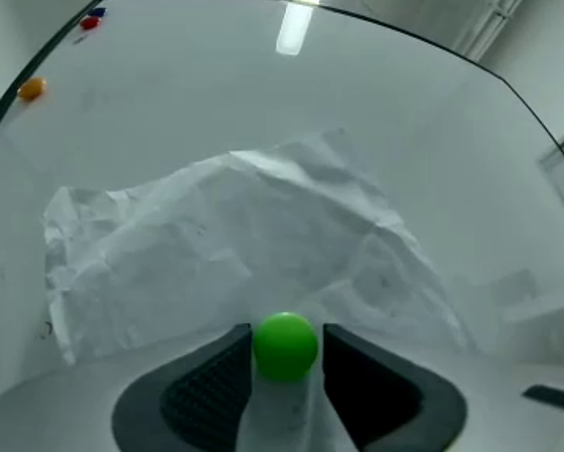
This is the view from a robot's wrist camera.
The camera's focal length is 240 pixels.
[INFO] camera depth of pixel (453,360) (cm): 11.8
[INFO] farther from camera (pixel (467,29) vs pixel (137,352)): pixel (467,29)
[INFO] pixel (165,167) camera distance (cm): 13.8
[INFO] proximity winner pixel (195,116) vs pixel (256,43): pixel (195,116)
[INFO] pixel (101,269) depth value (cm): 10.3
